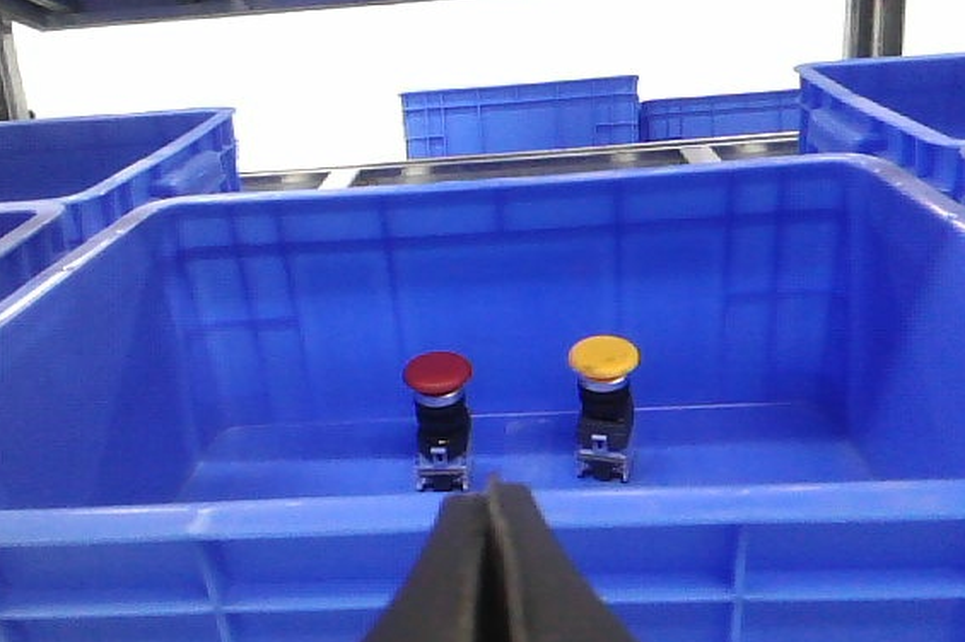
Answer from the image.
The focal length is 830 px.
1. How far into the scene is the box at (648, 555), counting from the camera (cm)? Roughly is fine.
I'd estimate 21 cm.
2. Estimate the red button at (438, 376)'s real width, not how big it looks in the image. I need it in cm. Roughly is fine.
I'd put it at 4 cm.
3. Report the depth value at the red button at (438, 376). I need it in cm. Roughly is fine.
Roughly 45 cm.
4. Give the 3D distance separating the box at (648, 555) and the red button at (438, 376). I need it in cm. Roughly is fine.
roughly 25 cm
